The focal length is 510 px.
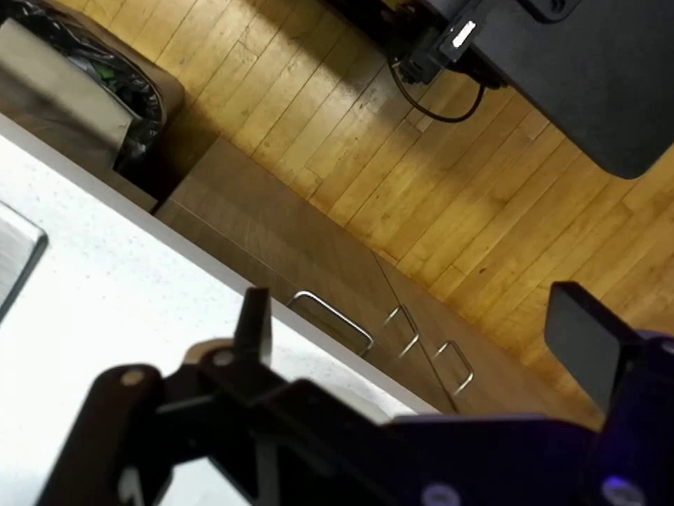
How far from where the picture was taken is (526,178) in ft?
4.330

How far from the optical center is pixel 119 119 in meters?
0.718

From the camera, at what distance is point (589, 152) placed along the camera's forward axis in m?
0.437

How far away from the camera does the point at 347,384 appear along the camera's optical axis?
0.440 meters

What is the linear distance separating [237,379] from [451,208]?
1264mm

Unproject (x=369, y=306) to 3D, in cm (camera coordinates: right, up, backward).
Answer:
(4.9, -8.0, -78.2)

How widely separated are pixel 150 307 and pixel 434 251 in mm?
1041

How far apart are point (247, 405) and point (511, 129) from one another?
129.9cm

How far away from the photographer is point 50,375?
1.326ft

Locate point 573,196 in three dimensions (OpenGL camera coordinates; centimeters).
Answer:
(60.8, 14.6, -135.2)

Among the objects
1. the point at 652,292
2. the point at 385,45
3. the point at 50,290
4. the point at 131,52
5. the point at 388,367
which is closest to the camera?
the point at 50,290

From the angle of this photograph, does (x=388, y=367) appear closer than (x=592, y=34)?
No

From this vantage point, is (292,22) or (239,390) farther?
(292,22)

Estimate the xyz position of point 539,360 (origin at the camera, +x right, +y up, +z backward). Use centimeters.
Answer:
(58.3, -31.1, -151.5)

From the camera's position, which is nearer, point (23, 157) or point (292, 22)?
point (23, 157)

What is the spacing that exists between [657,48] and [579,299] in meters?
0.364

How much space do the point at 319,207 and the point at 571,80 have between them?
887 mm

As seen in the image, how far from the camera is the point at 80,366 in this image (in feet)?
1.327

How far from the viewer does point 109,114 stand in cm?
71.4

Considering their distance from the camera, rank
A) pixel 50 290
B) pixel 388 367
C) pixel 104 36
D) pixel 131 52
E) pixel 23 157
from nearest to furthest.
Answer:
pixel 23 157
pixel 50 290
pixel 388 367
pixel 104 36
pixel 131 52

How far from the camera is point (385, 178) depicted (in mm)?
1270

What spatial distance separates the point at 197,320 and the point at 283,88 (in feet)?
2.876

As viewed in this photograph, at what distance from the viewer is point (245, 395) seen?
9.8cm
